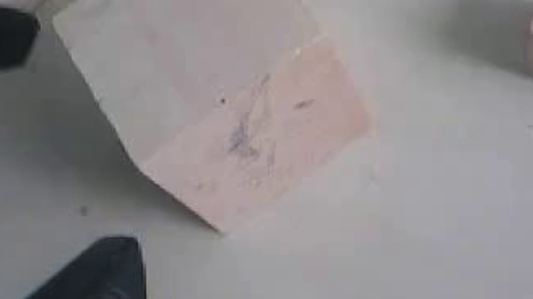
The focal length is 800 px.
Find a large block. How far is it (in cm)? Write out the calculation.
Pixel: (218, 82)
Edge pixels: (120, 138), (308, 12)
Size in pixels = sqrt((308 - 120)**2 + (138 - 12)**2) = 226 px
Physical size ~ 7.6 cm
Depth = focal length * physical size / size in pixels = 800 * 7.6 / 226 = 26.9 cm
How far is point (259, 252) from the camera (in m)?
0.326
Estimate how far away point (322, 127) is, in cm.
31.5
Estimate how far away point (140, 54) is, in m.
0.282
